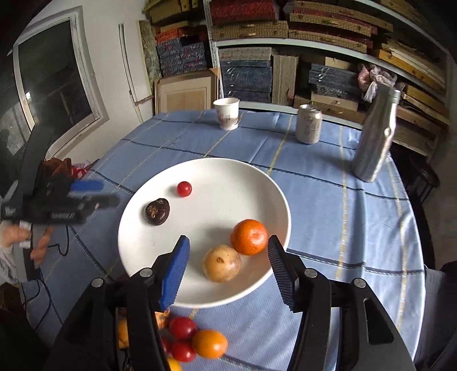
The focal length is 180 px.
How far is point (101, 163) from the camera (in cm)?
44.3
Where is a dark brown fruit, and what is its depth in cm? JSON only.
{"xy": [158, 211], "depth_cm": 25.9}
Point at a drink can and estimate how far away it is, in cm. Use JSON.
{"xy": [308, 123], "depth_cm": 36.1}
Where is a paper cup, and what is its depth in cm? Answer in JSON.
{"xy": [227, 113], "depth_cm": 44.8}
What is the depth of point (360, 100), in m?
0.827
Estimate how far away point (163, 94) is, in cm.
130.9
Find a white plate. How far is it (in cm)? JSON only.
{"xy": [266, 183], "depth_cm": 27.9}
